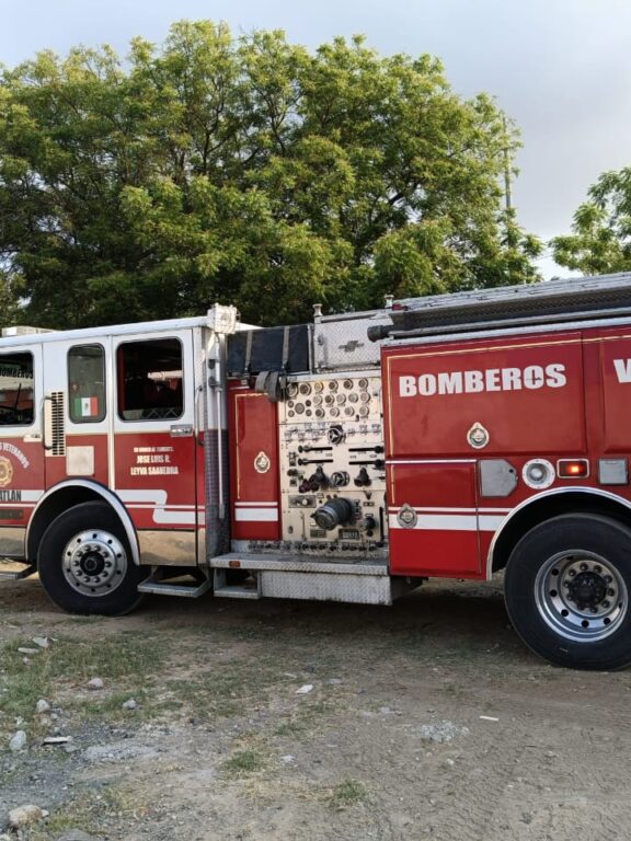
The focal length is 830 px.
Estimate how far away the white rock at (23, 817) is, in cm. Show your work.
Edge pixels: (8, 826), (42, 809)
Real size ≈ 16.6 cm
Size in the image = √((42 − 8)² + (826 − 809)²) = 38 px
Depth = focal length × real size / size in the image = 830 × 16.6 / 38 = 362.6 cm
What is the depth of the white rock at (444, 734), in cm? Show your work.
Edge pixels: (419, 736), (468, 728)
Real size ≈ 27.9 cm
Size in the image = √((468 − 419)² + (736 − 728)²) = 50 px
Depth = focal length × real size / size in the image = 830 × 27.9 / 50 = 463.1 cm
